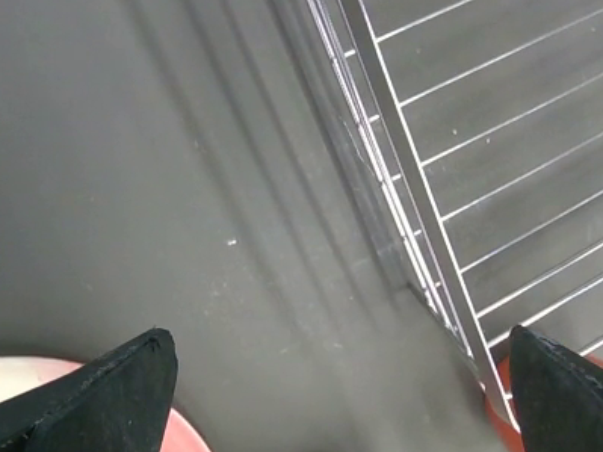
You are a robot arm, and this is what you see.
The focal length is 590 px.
From the camera, how far is the spot at pixel x=80, y=277? Answer: 27.2 centimeters
The spot at pixel x=321, y=242 vs the spot at pixel x=523, y=375, which is nearer the lens? Answer: the spot at pixel x=523, y=375
How far away does the spot at pixel x=132, y=389 sit from the point where this was shot? Answer: 12.0 centimeters
What depth does the camera see the spot at pixel x=543, y=130 at? Answer: 32.3 centimeters
Can you tell me which is farther away, the spot at pixel x=564, y=142 or the spot at pixel x=299, y=32? Answer: the spot at pixel x=564, y=142
Work out how far the spot at pixel x=523, y=375 is from the spot at pixel x=321, y=242. Answer: 17.6 centimeters
If I drew a straight line from the spot at pixel x=132, y=389 to the spot at pixel x=299, y=32, how long would it be? Answer: 20.3 centimeters
How far is the spot at pixel x=80, y=277 from the spot at pixel x=543, y=130? Answer: 25.1 centimeters
